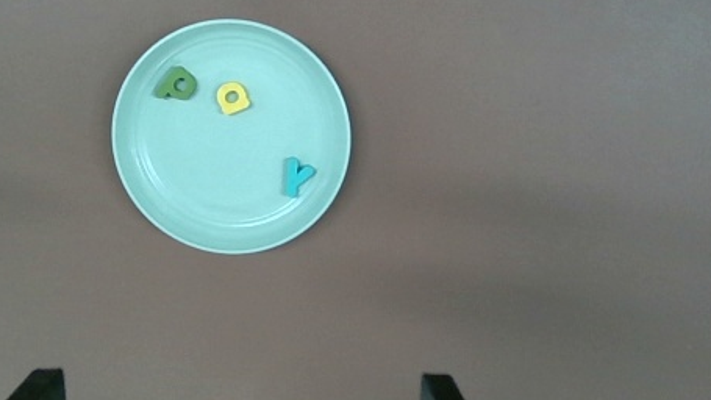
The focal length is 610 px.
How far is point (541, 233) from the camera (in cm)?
54.0
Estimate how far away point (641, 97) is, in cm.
51.0
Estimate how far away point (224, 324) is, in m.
0.572
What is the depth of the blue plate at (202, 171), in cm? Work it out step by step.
Actual size ≈ 19.9 cm
Opposite edges: (113, 135), (350, 135)
Apparent size = 350 − 113 = 237 px
Depth = focal length × actual size / apparent size = 610 × 19.9 / 237 = 51.2 cm
